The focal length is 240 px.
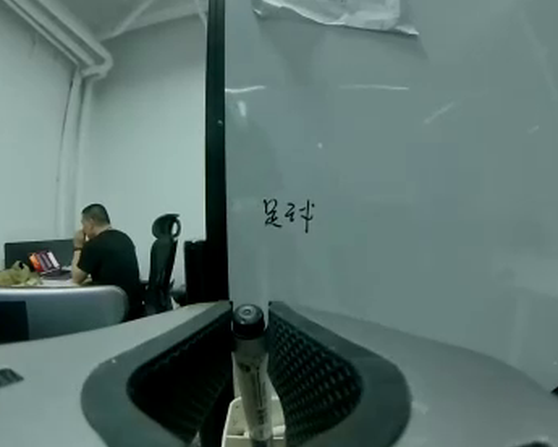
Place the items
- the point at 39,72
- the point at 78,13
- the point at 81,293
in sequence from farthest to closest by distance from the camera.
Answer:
the point at 78,13 > the point at 39,72 > the point at 81,293

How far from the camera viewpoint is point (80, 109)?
190.5cm

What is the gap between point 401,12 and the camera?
22.5cm

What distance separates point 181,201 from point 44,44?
2.064 m

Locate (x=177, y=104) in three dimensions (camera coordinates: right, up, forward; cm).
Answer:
(-95.1, 111.1, 200.4)

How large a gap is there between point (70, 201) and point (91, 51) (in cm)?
155.7

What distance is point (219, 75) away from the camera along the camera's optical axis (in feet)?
0.717

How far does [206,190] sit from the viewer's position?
0.222m

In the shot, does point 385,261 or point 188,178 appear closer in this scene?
point 385,261

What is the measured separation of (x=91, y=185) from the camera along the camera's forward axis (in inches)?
79.26

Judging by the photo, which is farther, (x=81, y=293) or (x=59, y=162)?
(x=59, y=162)

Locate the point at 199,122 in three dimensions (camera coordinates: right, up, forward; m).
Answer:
(-0.711, 0.910, 2.013)

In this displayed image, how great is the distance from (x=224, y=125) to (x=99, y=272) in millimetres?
1630

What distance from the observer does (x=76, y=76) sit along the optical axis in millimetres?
1766

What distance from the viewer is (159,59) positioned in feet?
6.516

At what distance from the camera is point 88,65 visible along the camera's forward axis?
177.2 cm

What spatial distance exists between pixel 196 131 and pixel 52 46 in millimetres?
1757

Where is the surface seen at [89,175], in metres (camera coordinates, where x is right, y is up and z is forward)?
(-1.897, 0.439, 2.010)

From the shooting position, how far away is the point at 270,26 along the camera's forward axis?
219mm

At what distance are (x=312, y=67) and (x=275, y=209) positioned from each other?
0.504ft

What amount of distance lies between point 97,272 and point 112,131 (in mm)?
1489

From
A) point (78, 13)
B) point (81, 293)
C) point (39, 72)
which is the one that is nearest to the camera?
point (81, 293)

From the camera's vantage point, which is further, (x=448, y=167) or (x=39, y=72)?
(x=39, y=72)
